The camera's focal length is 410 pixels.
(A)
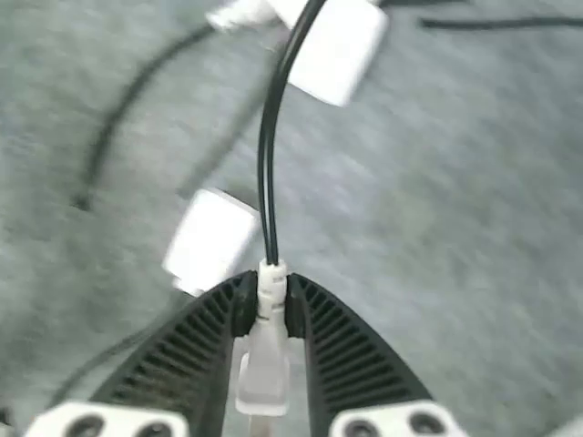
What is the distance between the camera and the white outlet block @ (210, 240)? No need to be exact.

23 cm

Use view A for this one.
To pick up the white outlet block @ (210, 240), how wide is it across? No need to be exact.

4 cm

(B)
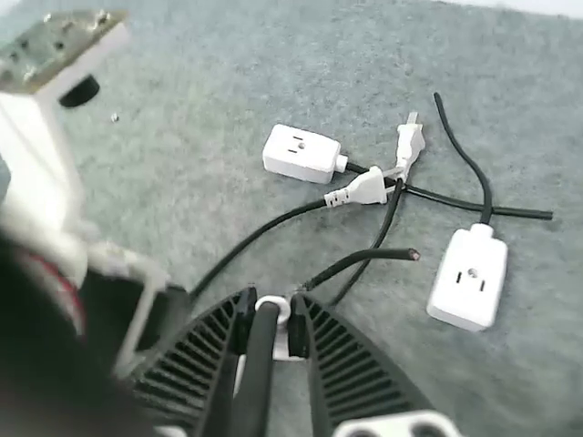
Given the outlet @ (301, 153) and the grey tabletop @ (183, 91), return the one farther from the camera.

The grey tabletop

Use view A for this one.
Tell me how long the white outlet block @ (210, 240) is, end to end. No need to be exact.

6 cm

